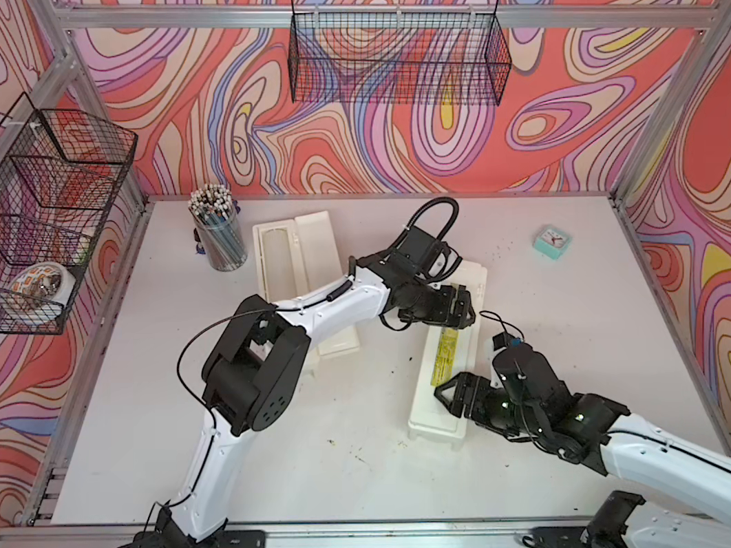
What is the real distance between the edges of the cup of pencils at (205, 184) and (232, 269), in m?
0.197
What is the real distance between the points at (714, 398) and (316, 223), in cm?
84.0
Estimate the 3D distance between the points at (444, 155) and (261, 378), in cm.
79.8
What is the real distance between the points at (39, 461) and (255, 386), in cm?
61.1
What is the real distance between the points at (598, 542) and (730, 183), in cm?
65.3
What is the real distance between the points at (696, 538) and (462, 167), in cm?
84.1
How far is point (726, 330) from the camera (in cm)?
91.2
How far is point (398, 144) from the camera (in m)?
1.161
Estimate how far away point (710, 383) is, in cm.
96.5
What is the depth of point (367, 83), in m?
1.052
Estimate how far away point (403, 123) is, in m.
1.115
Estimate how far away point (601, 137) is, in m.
1.145
